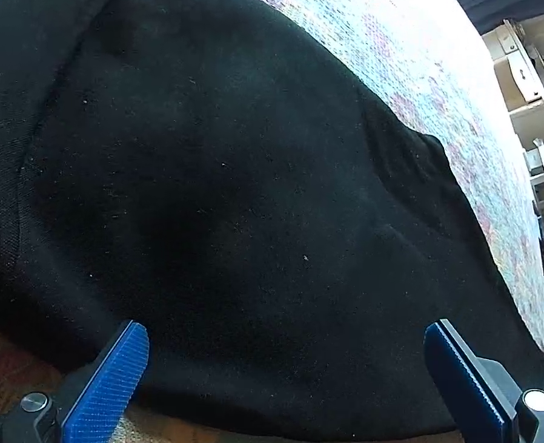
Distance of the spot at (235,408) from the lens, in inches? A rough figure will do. 5 inches, roughly.
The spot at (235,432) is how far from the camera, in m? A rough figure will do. About 0.13 metres.
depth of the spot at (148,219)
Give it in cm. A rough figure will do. It's roughly 11 centimetres from the lens.
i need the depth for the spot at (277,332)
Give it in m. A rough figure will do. I'd say 0.14 metres.
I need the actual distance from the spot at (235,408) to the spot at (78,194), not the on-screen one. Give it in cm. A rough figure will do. About 9 centimetres apart.
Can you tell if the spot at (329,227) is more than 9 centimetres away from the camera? Yes.
